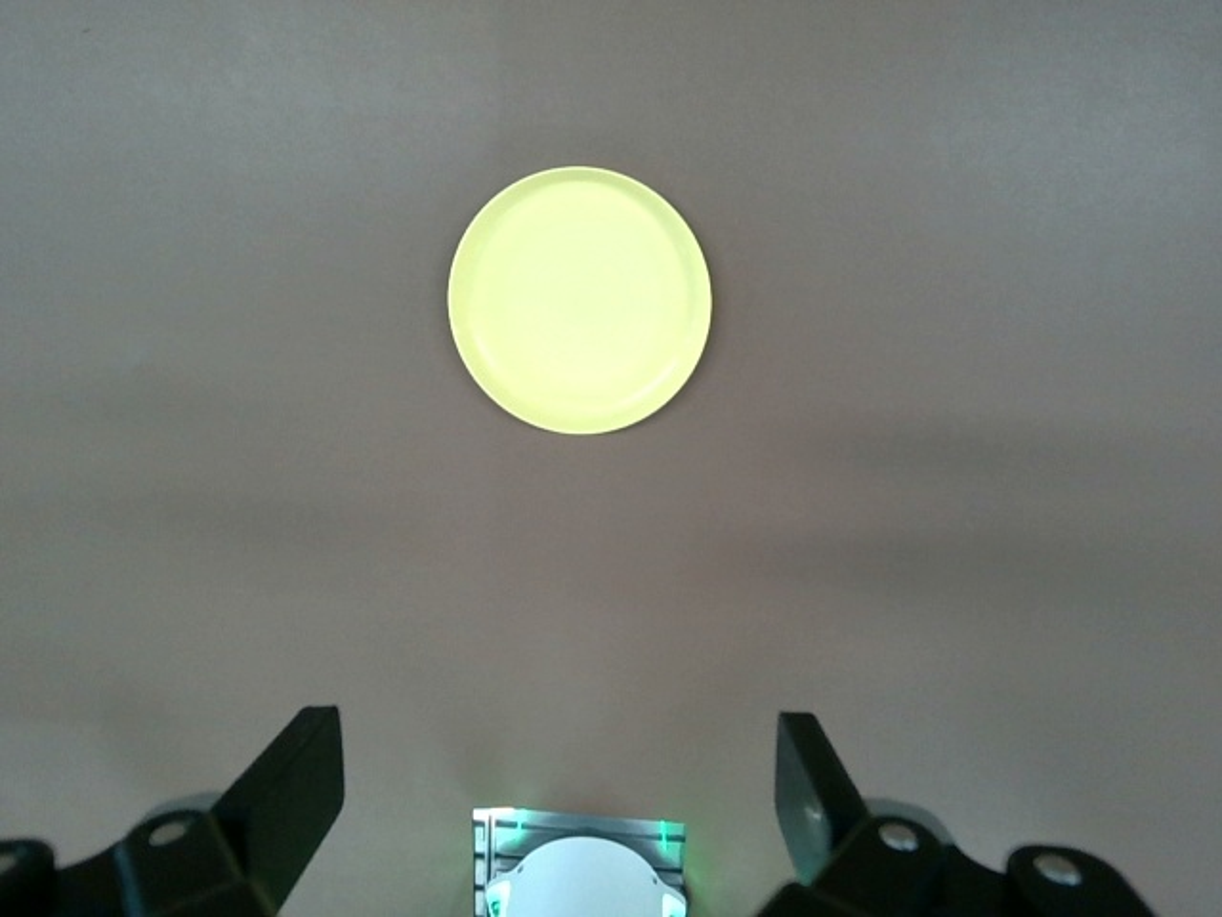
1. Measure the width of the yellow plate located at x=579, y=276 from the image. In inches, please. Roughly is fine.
Roughly 7 in.
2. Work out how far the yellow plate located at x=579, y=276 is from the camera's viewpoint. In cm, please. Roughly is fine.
Roughly 53 cm.
